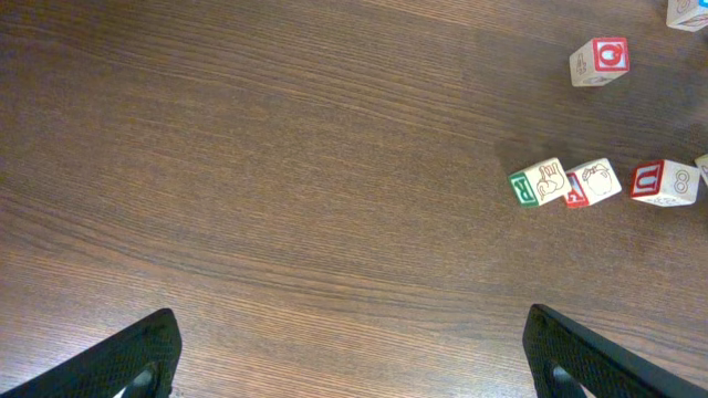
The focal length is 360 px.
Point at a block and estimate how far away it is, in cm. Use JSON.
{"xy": [601, 59], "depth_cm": 29.8}
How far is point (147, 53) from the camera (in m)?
0.316
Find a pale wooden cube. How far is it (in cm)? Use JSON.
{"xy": [665, 180], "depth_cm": 28.9}
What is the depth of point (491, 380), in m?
0.299
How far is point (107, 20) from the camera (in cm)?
31.8
